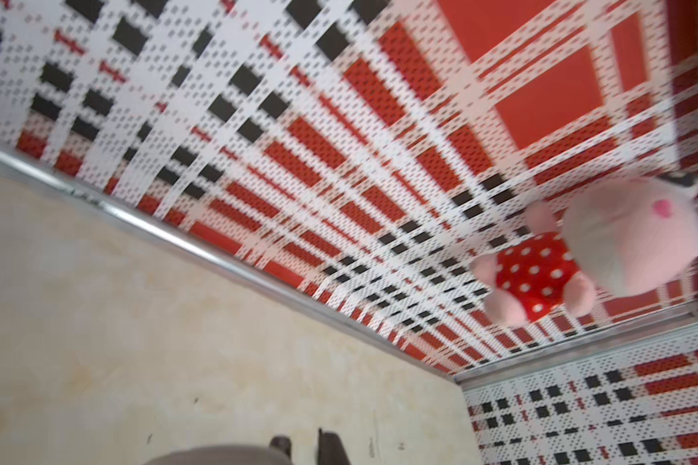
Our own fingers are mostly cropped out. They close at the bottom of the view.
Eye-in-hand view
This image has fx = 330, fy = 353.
The approach-axis offset between the TCP and the plush toy at (632, 234) is 0.207 m.
The lateral offset of the plush toy at (632, 234) from the gripper fingertips is 0.288 m right.
